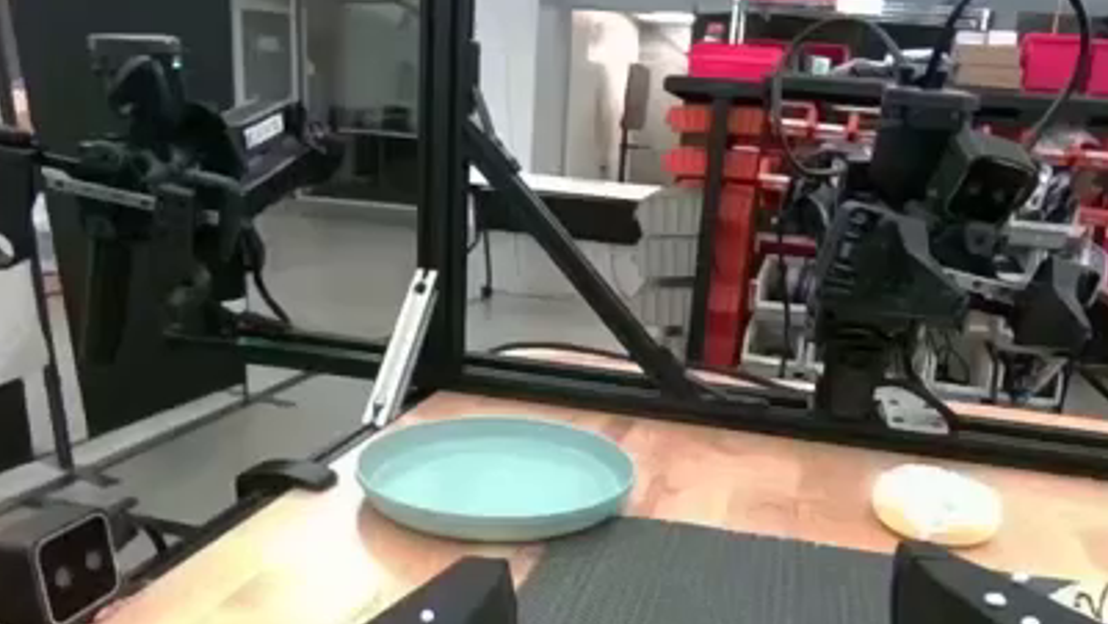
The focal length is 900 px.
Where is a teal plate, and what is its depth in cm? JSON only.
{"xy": [484, 476], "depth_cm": 61.4}
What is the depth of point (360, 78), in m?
4.622
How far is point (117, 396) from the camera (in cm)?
284.9
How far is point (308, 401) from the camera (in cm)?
331.2
